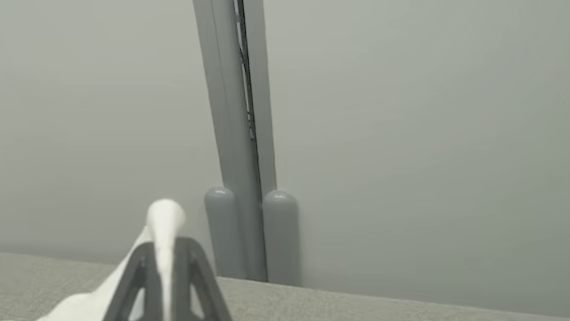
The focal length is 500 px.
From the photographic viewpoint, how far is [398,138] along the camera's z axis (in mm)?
535

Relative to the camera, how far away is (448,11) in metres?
0.472

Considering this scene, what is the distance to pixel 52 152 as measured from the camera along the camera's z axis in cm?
60.7

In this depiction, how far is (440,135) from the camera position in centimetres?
52.4

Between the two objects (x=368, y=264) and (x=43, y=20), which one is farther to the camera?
(x=368, y=264)

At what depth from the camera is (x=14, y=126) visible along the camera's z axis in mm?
595

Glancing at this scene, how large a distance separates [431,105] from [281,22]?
0.159 m

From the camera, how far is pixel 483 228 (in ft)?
1.837

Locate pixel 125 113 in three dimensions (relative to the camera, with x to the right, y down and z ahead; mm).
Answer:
(-193, -59, 584)

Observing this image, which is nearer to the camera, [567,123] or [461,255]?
[567,123]

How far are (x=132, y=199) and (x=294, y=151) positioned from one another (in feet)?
0.756

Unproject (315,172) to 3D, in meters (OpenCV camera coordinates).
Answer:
(0.029, 0.013, 0.576)

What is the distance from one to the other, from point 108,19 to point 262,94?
18.7 centimetres

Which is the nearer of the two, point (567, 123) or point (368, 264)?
point (567, 123)

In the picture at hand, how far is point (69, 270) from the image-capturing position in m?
0.292

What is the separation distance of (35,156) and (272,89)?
0.327 metres

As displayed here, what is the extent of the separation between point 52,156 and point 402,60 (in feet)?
1.401

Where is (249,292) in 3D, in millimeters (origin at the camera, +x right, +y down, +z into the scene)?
(-20, 72, 274)

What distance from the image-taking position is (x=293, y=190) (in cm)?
59.3

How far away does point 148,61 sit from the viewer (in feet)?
1.797

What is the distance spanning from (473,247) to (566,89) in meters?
0.177
